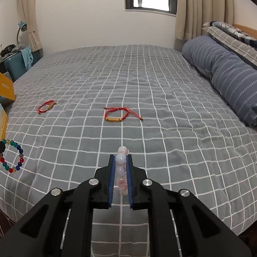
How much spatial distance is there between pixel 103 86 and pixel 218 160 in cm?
47.6

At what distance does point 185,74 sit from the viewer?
641 millimetres

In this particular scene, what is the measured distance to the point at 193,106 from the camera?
37.9 centimetres

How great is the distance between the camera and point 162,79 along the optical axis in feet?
1.82

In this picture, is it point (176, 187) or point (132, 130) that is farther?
point (132, 130)

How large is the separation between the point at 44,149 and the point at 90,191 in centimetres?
26.1

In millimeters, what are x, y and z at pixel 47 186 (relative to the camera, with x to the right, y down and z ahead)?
(-162, 118, 187)

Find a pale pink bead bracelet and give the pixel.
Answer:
(121, 172)

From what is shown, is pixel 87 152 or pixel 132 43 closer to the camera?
pixel 87 152

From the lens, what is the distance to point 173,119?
325mm

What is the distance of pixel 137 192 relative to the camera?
6.8 cm

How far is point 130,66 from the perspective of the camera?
0.68 meters

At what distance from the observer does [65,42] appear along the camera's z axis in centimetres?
90.5

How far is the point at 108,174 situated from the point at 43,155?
245mm

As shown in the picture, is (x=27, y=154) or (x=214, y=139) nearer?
(x=27, y=154)

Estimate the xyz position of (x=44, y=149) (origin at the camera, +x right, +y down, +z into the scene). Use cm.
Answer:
(-20.7, 5.1, 24.8)

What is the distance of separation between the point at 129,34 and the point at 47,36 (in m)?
0.89

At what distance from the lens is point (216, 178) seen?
203 millimetres
